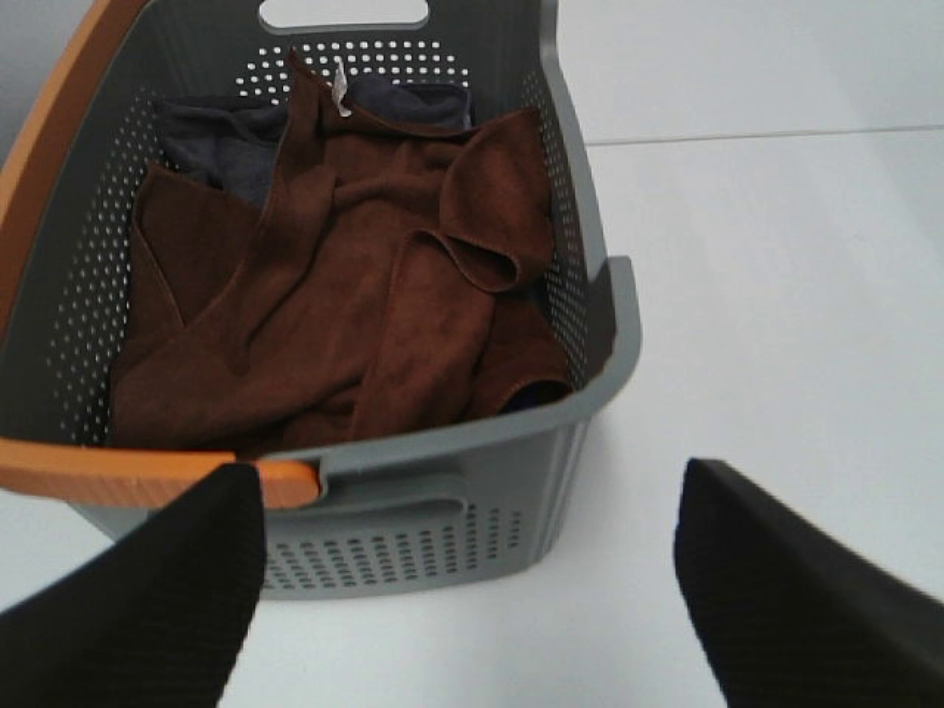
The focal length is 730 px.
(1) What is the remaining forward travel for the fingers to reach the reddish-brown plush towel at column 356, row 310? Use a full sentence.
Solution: The approach-axis offset between the TCP and the reddish-brown plush towel is 26.7 cm.
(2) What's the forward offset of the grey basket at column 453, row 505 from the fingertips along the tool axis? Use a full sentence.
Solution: Ignoring sideways offset, the grey basket is ahead of the fingertips along the gripper's axis by 14.3 cm.
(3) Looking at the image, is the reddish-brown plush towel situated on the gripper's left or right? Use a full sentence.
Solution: To line up with the reddish-brown plush towel, the gripper must shift left.
